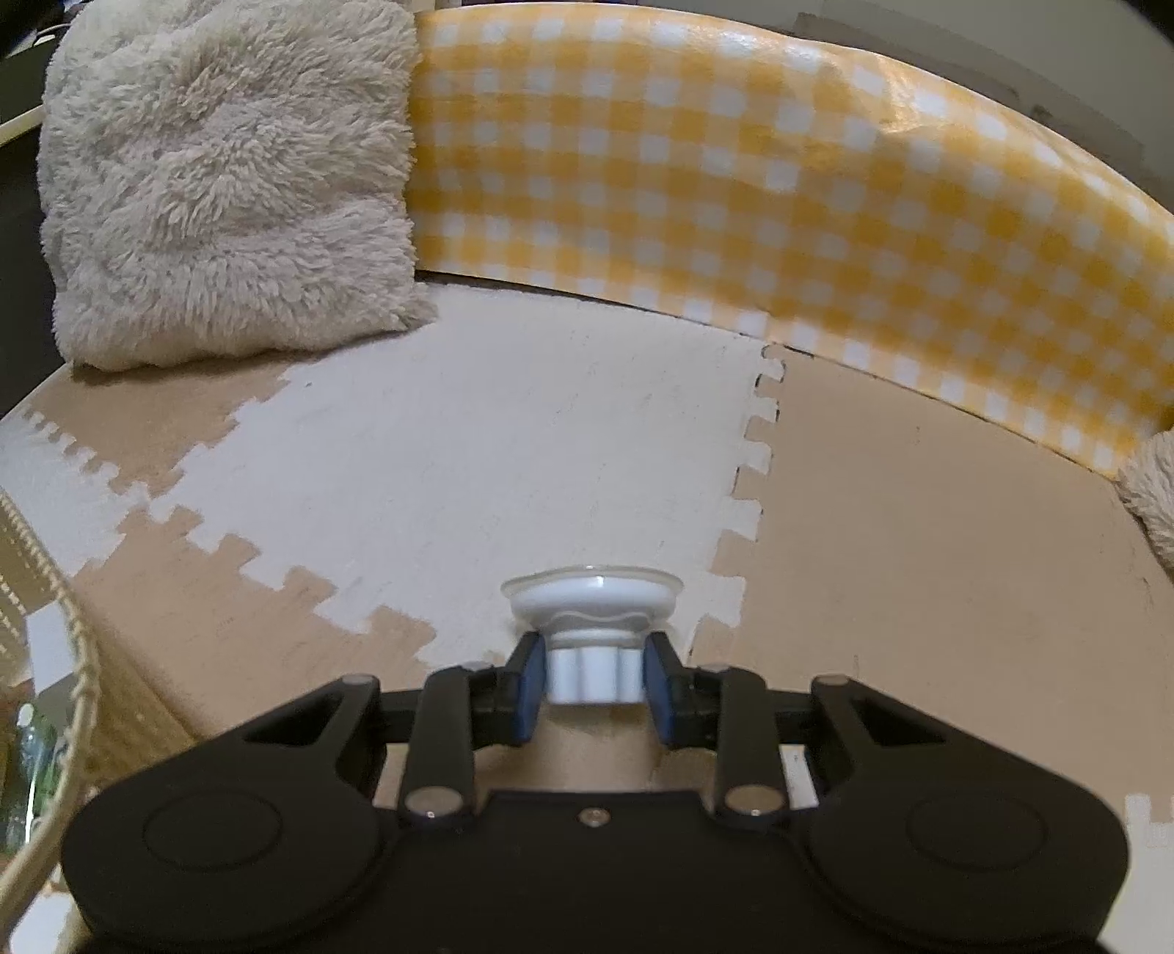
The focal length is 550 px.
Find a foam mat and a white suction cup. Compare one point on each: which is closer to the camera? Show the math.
Foam mat: at (513, 439), depth: about 26.8 cm
White suction cup: at (592, 623), depth: about 13.8 cm
Comparison: 13.8 < 26.8
Closer to the camera: white suction cup
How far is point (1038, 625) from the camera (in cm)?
19.9
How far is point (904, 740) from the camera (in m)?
0.070
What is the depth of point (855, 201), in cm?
26.1
